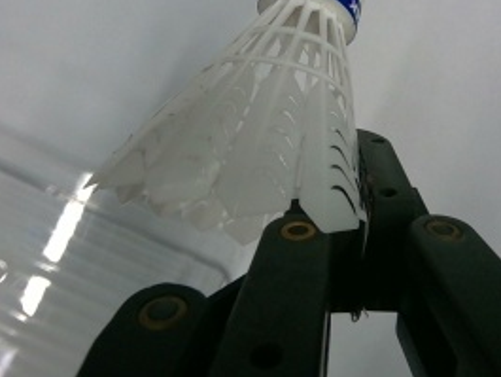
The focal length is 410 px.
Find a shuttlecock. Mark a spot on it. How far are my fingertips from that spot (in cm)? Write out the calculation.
Where the fingertips would meet: at (343, 179), depth ~ 11.4 cm
Shuttlecock: at (231, 137), depth ~ 10.3 cm
Forward = object depth - fingertip depth = 10.3 - 11.4 = -1.1 cm
Right of the fingertips ~ -2.9 cm
Down from the fingertips ~ -1.1 cm
Straight-line distance = sqrt(forward**2 + right**2 + down**2) = sqrt((-1.1)**2 + (-2.9)**2 + (-1.1)**2) = 3.3 cm
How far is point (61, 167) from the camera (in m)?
0.242
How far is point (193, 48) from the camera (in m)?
0.250
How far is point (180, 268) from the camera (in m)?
0.245
